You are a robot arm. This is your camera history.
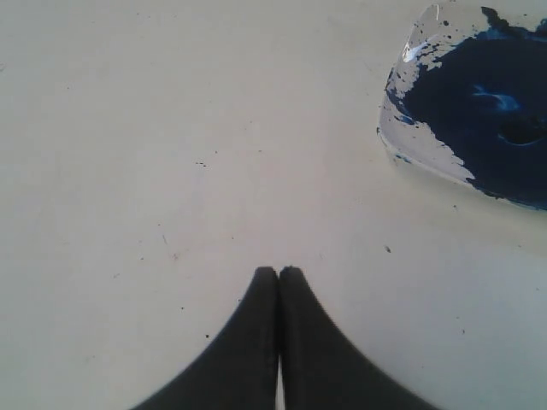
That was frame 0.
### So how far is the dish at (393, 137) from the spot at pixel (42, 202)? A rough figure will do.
Measured point to point, the dish at (393, 137) and the spot at pixel (42, 202) are 209 millimeters apart.

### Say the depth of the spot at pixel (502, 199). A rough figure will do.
Looking through the camera, the spot at pixel (502, 199) is about 229 millimeters away.

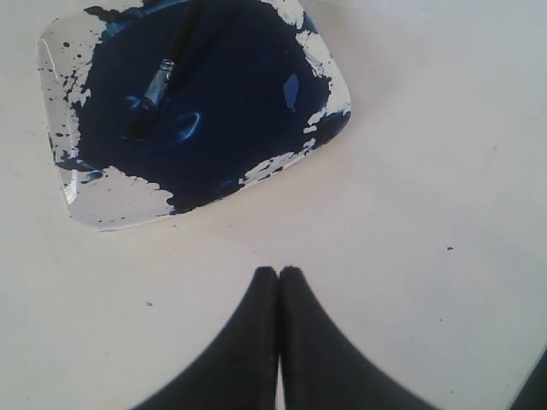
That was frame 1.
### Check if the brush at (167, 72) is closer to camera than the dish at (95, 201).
no

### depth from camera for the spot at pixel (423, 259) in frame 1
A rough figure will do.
The spot at pixel (423, 259) in frame 1 sits 269 millimeters from the camera.

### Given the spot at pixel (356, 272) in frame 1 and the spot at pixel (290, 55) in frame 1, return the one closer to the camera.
Of the two, the spot at pixel (356, 272) in frame 1 and the spot at pixel (290, 55) in frame 1, the one nearest the camera is the spot at pixel (356, 272) in frame 1.

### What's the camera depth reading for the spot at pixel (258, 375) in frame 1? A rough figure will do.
The spot at pixel (258, 375) in frame 1 lies at roughly 68 millimeters from the camera.

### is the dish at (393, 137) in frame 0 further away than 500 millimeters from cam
no

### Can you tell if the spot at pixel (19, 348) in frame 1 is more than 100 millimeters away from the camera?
yes

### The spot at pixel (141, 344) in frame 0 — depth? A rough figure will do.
The spot at pixel (141, 344) in frame 0 sits 190 millimeters from the camera.

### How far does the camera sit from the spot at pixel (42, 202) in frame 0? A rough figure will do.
In camera coordinates, the spot at pixel (42, 202) in frame 0 has a depth of 244 millimeters.

